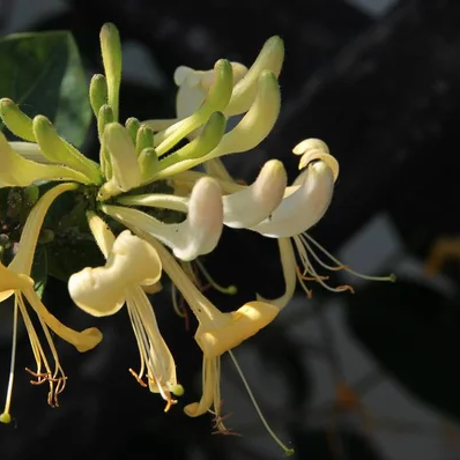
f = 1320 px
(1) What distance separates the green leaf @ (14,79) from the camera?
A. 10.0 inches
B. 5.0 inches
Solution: A
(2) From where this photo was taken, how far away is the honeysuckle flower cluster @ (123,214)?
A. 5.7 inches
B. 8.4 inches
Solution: B
